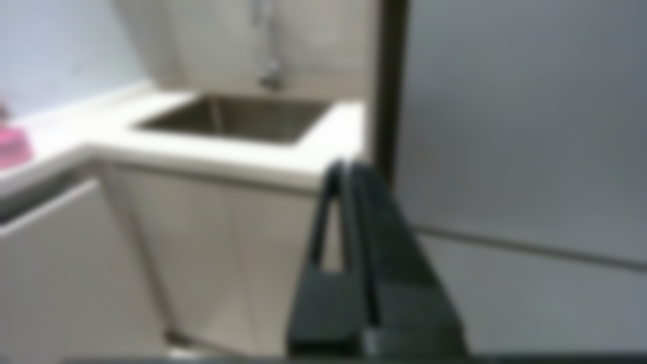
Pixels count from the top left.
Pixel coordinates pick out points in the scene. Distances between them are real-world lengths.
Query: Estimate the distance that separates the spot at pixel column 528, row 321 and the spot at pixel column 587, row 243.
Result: It's about 176 millimeters.
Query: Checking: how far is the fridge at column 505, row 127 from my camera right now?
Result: It's 423 millimeters away.
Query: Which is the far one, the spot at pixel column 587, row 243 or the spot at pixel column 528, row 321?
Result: The spot at pixel column 528, row 321 sits farther back.
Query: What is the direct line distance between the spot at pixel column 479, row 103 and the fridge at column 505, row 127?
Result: Best guess: 46 millimeters.
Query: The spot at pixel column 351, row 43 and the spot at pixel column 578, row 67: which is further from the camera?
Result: That's the spot at pixel column 351, row 43.
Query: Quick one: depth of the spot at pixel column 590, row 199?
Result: Estimated at 427 millimeters.
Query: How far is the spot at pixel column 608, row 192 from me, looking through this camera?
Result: Estimated at 416 millimeters.
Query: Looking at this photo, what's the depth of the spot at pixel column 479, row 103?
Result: Roughly 422 millimeters from the viewpoint.
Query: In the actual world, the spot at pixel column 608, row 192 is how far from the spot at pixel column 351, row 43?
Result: 836 millimeters or so.
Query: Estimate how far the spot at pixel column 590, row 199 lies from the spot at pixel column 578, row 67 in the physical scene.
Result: ~175 millimeters
